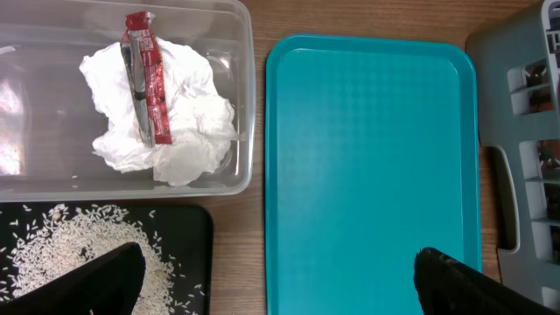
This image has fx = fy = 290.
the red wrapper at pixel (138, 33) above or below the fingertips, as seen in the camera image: above
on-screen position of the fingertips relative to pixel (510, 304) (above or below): above
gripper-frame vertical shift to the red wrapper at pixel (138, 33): up by 6.2 centimeters
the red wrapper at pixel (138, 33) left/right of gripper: left
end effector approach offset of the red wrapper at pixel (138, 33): 20.0 centimeters
